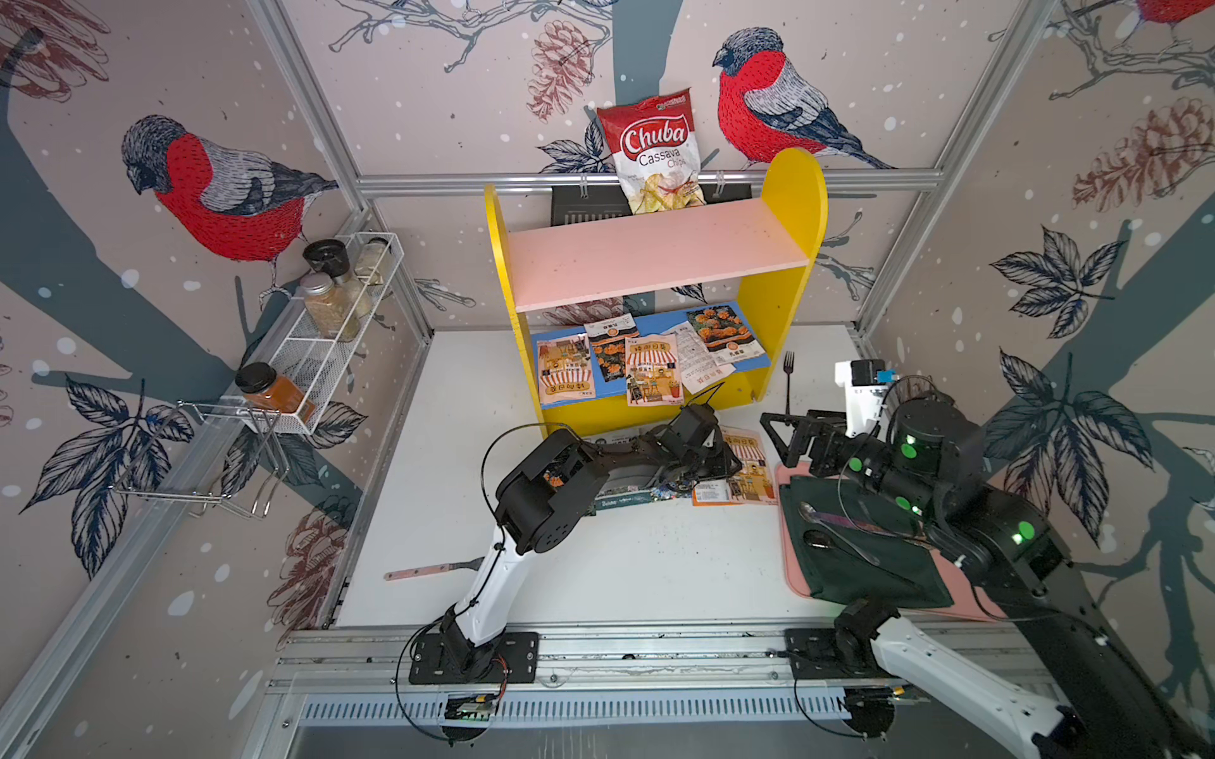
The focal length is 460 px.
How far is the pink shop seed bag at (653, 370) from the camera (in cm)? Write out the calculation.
Real size ≈ 11.2 cm
Edges: (626, 373), (680, 367)
Size in pixels = √((680 - 626)² + (373 - 367)²) = 54 px
Distance from the camera = focal length · real size / size in pixels = 460 · 11.2 / 54 = 95.4 cm
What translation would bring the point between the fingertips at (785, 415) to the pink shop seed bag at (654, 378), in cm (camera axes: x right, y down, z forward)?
-16.0, -4.3, 30.3
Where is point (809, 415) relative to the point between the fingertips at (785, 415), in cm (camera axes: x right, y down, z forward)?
4.2, 0.2, 2.1
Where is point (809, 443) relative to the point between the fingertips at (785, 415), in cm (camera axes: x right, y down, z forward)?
-0.2, 2.3, -8.8
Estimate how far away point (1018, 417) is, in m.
0.80
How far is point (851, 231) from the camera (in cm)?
109.8
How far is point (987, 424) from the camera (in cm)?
86.9
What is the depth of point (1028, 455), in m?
0.78
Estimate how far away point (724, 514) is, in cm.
90.7
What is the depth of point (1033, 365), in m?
0.77
